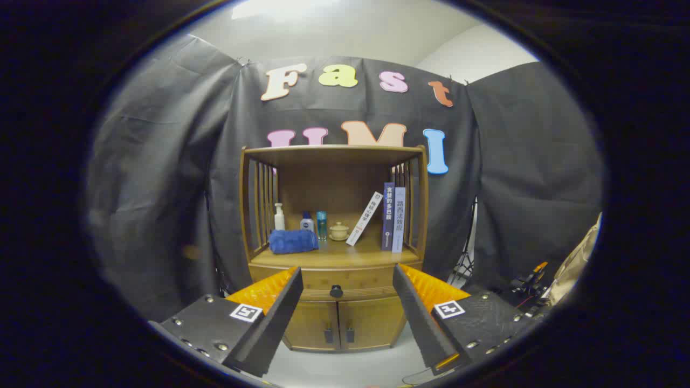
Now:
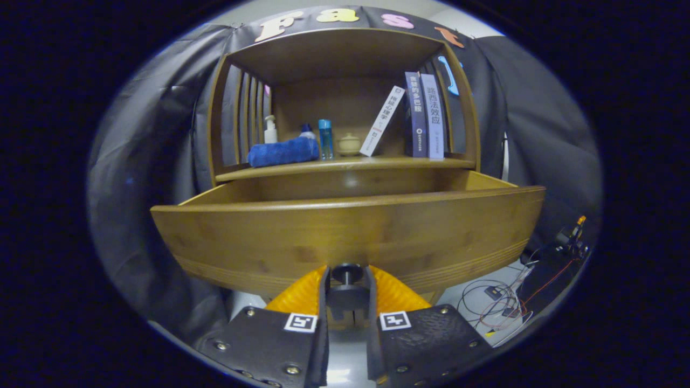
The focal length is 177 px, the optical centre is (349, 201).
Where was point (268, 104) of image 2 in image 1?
[276, 186]
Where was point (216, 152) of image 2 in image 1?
[249, 241]
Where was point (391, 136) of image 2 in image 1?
[370, 220]
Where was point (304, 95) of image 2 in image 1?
[305, 181]
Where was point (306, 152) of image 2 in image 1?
[310, 246]
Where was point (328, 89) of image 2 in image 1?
[324, 178]
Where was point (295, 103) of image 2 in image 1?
[298, 187]
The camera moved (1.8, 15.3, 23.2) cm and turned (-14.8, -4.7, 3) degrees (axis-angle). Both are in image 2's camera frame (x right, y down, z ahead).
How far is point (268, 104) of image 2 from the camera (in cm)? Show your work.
Match in image 1: (276, 186)
Lens distortion: too large to triangulate
Depth: about 51.2 cm
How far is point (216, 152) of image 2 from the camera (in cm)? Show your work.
Match in image 1: (249, 241)
Lens distortion: too large to triangulate
Depth: about 27.9 cm
